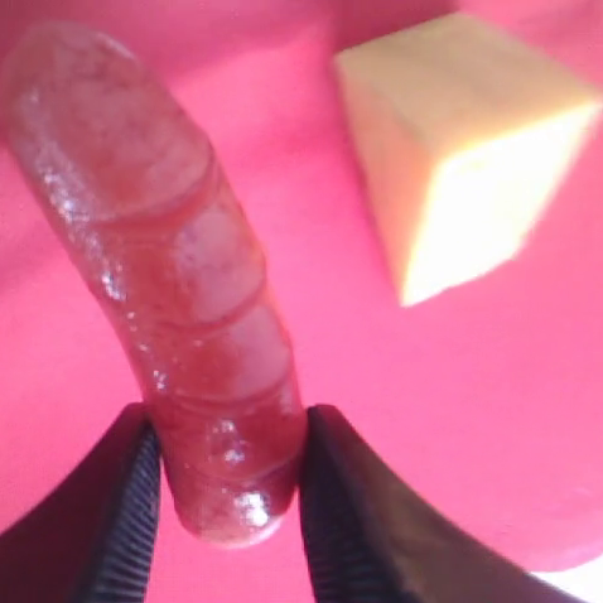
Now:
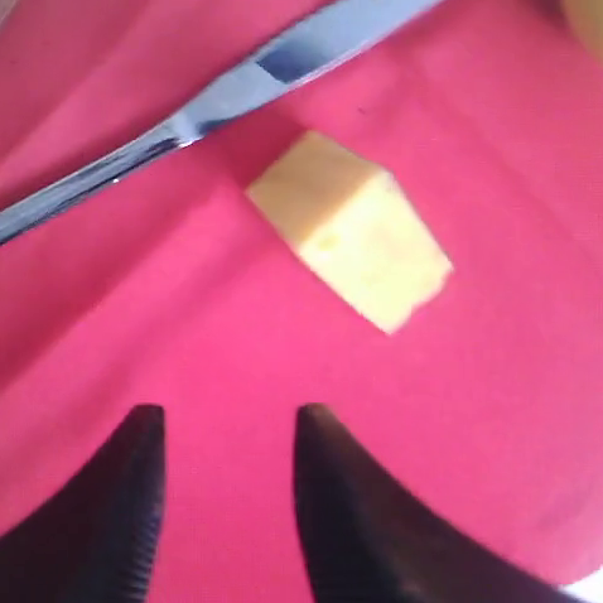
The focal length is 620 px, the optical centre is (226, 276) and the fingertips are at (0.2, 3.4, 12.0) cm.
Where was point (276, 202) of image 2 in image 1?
[399, 86]
